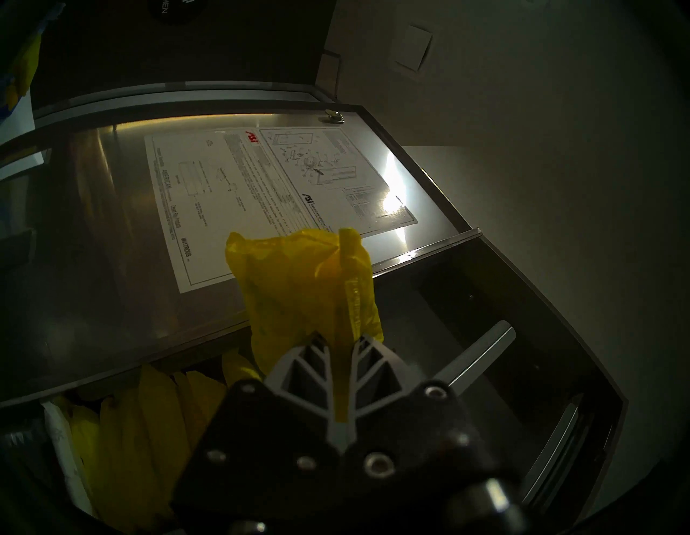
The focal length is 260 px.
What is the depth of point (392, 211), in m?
0.326
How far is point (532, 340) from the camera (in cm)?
29.6
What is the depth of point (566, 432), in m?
0.203
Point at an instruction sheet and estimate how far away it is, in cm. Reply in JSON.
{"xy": [255, 182], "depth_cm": 27.6}
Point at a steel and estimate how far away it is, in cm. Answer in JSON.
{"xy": [482, 353], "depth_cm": 24.1}
